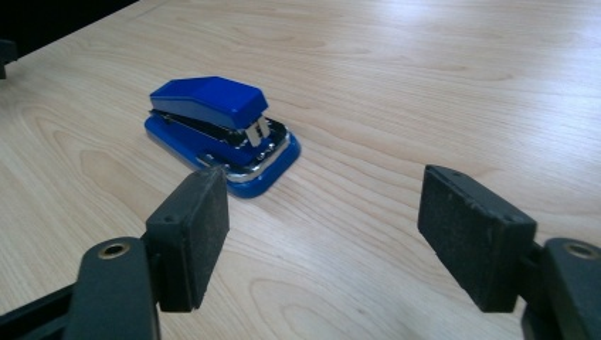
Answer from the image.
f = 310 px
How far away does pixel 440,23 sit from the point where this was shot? 30.0 centimetres
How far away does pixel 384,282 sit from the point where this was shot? 14.4 centimetres
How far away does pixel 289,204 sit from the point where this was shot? 18.5 centimetres
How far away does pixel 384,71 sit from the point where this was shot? 26.1 centimetres
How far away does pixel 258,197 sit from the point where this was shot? 19.3 centimetres
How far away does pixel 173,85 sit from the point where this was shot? 22.2 centimetres
